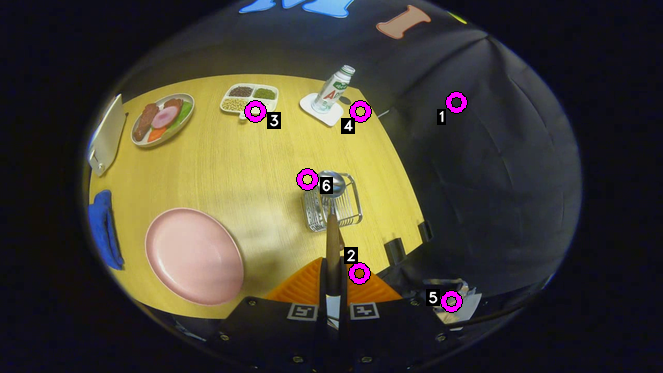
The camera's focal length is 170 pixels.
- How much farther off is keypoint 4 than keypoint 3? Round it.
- 24 centimetres
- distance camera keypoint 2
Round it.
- 10 centimetres
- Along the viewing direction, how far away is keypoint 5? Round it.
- 59 centimetres
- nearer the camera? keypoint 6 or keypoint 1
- keypoint 6
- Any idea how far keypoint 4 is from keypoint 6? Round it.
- 44 centimetres
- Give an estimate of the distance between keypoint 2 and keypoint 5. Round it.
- 111 centimetres
